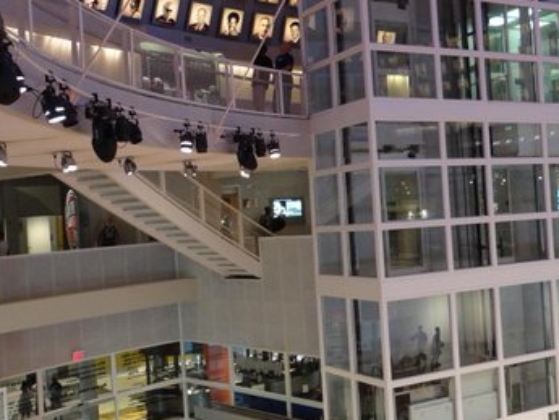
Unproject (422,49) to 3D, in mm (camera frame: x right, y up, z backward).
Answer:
(2212, 2492, -12647)

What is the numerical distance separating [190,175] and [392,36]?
4.03 meters

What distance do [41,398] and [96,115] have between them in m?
9.24

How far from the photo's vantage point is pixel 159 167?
46.9 feet

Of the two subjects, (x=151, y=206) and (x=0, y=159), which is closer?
(x=0, y=159)

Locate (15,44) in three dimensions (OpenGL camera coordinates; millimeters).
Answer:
(-2097, 1318, -6740)

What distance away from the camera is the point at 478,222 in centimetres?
1305

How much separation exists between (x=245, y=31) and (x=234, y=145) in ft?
37.0

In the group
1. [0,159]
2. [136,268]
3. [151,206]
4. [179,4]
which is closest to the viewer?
[0,159]

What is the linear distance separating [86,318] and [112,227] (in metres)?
2.54

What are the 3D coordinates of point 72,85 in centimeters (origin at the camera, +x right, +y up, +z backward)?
(-215, 130, -876)

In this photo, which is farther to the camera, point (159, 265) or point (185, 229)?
point (159, 265)

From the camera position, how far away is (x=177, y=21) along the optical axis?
73.4ft

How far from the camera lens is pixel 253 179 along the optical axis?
22508 mm

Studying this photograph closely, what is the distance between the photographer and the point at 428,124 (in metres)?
12.8

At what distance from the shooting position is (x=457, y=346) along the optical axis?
1276 centimetres

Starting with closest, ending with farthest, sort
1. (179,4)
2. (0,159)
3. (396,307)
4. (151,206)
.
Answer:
(0,159) → (396,307) → (151,206) → (179,4)

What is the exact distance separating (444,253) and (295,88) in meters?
3.74

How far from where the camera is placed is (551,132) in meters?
13.8

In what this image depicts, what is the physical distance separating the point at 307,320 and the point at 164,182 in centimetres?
387

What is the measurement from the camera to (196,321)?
1874 centimetres

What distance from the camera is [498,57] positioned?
1326cm
